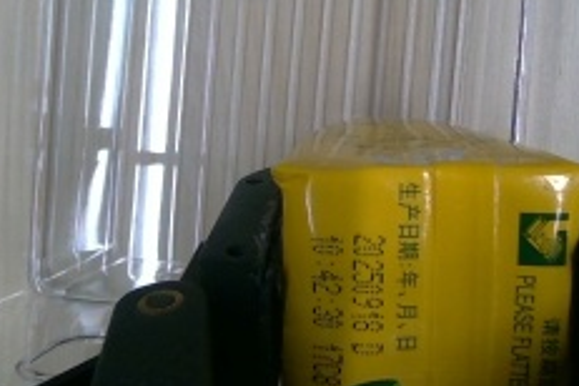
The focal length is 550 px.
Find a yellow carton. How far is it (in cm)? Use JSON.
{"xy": [432, 211], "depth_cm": 7.2}
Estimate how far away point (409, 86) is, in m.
0.200
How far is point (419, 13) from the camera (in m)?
0.199
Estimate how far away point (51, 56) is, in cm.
20.0
